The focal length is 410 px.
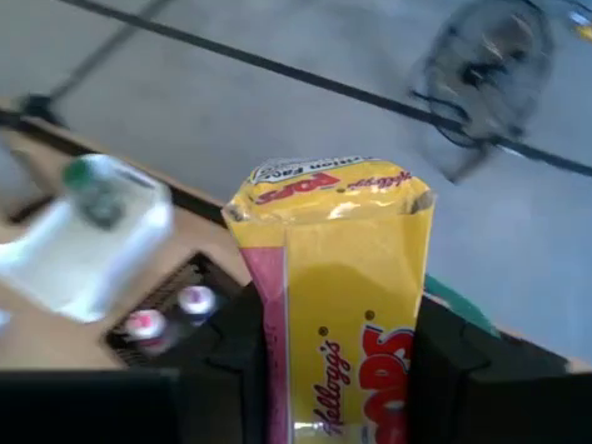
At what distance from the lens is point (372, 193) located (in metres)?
0.077

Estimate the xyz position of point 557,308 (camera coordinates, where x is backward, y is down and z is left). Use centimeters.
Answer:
(-145.6, 30.7, -93.1)

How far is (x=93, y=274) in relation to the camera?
545 millimetres

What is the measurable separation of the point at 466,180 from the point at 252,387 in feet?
5.972

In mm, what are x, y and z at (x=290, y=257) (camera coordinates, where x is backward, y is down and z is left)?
(-75, 6, 1)

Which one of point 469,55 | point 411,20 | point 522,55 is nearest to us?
point 522,55

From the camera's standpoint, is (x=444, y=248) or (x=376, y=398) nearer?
(x=376, y=398)

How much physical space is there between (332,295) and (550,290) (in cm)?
170.5

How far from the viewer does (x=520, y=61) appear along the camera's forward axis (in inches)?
56.48

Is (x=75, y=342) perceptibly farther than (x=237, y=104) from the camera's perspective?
No

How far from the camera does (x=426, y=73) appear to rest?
1.736 m

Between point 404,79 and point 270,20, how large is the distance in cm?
81.0

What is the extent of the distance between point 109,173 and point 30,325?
219 mm

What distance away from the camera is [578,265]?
1545 mm

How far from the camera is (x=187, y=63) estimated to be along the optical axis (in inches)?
80.09

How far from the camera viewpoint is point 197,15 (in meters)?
2.222

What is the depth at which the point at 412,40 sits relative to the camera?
217.1cm

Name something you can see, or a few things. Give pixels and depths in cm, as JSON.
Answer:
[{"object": "yellow packet", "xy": [338, 290], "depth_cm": 7.5}]
